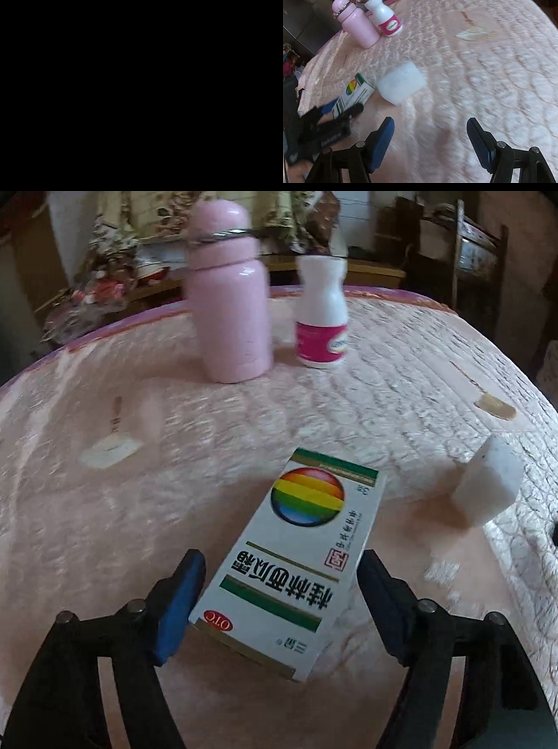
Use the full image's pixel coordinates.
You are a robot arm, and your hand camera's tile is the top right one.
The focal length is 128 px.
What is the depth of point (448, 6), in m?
0.27
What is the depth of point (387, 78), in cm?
15.9
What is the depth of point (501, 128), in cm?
12.1
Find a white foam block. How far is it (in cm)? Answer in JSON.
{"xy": [402, 84], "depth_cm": 15.9}
